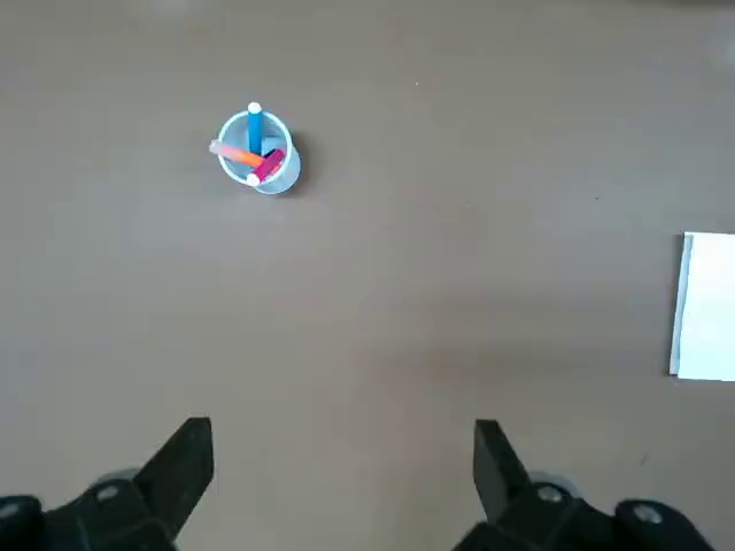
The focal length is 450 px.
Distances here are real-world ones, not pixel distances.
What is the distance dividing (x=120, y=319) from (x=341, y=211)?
35.7 centimetres

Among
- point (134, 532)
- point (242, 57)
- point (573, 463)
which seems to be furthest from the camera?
point (573, 463)

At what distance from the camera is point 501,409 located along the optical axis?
2.143ft

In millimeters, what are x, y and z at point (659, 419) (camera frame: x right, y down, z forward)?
(431, 204, 655)

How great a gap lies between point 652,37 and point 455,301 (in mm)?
459

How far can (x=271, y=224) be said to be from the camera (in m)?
0.632

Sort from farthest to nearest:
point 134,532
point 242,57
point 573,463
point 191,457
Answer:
1. point 573,463
2. point 242,57
3. point 191,457
4. point 134,532

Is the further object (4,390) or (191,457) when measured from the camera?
(4,390)

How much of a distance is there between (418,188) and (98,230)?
1.511ft

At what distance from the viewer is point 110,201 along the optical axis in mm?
629

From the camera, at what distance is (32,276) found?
0.636 metres

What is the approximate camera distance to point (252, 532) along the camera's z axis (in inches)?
26.22

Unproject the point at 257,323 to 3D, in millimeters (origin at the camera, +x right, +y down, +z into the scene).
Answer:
(-161, 59, 642)

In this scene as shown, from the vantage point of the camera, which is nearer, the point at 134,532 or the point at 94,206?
the point at 134,532

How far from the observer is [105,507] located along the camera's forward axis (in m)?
0.092

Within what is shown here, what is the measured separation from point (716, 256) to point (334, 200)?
1.825ft

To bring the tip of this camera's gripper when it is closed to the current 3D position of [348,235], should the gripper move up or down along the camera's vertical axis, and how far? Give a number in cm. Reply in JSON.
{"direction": "up", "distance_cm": 11.6}

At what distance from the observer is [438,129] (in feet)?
2.050

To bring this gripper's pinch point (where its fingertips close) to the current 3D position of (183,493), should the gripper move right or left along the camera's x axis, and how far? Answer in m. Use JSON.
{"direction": "left", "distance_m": 0.042}

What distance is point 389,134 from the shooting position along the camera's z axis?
0.625 metres

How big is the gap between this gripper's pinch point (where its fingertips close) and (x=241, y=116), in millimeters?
467

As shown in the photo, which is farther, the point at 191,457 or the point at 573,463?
the point at 573,463

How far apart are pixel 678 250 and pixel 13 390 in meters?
0.991

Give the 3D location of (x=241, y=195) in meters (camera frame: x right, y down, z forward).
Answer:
(-0.181, -0.122, 0.629)

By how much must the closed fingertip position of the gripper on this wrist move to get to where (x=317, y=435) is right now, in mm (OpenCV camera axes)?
(-68, 176, 498)

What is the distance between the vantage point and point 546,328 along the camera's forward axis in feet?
2.118

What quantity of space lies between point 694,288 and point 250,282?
0.642 metres
